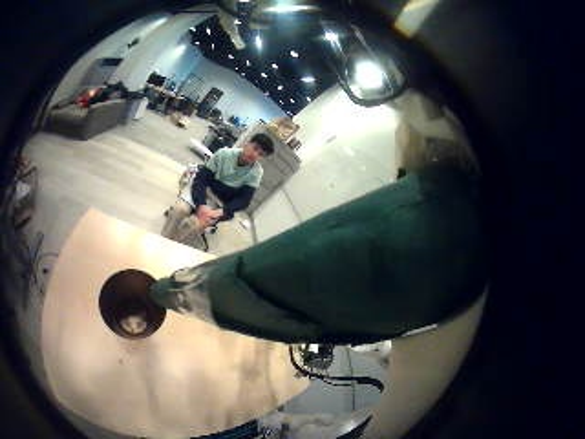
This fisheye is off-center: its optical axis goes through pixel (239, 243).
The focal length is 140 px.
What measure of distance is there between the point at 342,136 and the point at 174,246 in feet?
8.52

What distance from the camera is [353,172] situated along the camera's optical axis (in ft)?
3.92

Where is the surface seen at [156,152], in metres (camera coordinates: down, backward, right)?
(-1.646, -1.926, -1.536)

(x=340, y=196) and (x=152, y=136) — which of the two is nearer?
(x=340, y=196)

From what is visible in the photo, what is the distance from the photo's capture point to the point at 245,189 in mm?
1112

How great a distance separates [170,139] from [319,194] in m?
3.41

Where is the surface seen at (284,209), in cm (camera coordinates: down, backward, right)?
(-51.5, -197.4, 64.5)

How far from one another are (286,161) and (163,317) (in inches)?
93.66

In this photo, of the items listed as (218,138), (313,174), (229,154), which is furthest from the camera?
(218,138)

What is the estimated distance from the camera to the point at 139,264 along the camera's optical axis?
40.9 centimetres

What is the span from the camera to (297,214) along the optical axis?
5.722 feet

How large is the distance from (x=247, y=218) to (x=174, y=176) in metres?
1.50

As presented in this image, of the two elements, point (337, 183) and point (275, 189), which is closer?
point (337, 183)

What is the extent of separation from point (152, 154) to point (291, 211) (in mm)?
2495

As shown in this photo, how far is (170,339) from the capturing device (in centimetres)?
34.8

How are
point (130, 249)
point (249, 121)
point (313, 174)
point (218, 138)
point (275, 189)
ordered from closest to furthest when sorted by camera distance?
point (130, 249)
point (313, 174)
point (275, 189)
point (218, 138)
point (249, 121)

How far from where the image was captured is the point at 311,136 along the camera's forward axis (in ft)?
6.41

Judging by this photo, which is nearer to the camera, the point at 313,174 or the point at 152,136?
the point at 313,174

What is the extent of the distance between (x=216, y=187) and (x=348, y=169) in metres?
1.59

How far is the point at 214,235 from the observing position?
1754 mm

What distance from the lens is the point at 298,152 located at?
210.8 cm

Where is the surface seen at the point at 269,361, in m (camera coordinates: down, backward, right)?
(0.556, -0.511, 0.133)

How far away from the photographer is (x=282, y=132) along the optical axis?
1.59 m
